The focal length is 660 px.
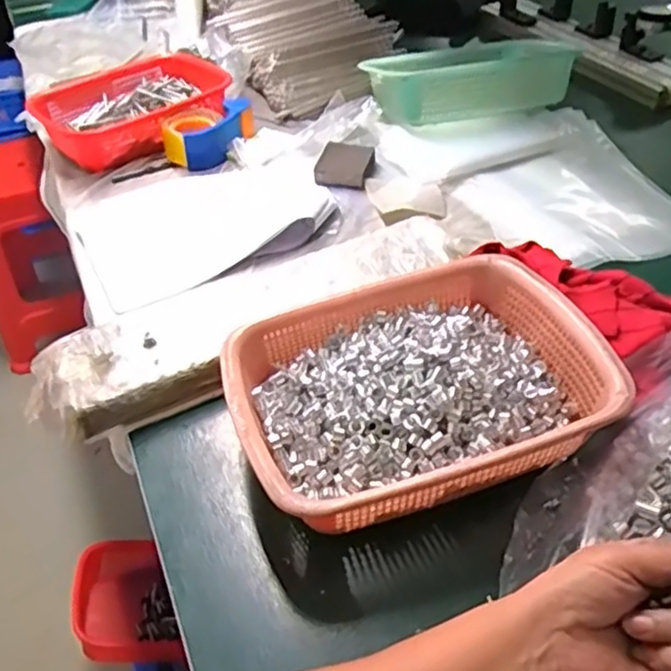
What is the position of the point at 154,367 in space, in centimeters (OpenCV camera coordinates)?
(-16.6, 3.0, 60.1)

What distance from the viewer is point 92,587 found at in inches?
43.50

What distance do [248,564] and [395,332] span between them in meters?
0.23

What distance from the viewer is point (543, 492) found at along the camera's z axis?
51.1 cm

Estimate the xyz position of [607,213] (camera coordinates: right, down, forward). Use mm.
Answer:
(326, -146, 804)

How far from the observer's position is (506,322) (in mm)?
634

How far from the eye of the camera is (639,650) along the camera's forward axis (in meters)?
0.36

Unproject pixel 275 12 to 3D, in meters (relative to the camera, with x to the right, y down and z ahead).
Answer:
(-0.106, -0.568, 1.169)

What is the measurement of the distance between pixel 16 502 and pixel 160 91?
124.4cm

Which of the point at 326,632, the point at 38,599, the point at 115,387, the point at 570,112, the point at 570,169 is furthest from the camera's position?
the point at 38,599

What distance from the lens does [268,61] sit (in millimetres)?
1098

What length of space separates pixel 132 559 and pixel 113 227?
0.58 metres

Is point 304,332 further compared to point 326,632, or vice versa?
point 304,332

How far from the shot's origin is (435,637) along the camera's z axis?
37.5 cm

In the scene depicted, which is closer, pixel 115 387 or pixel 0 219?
pixel 115 387

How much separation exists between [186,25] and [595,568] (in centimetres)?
141.4

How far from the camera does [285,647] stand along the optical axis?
444mm

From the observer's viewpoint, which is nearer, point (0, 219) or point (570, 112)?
point (570, 112)

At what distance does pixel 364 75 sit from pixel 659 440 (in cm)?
75.9

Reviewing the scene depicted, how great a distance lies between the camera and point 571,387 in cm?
56.0

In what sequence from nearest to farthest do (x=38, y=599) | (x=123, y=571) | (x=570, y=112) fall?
(x=570, y=112) → (x=123, y=571) → (x=38, y=599)

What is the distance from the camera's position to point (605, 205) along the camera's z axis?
81.3 cm

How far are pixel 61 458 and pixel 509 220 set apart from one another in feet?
4.80
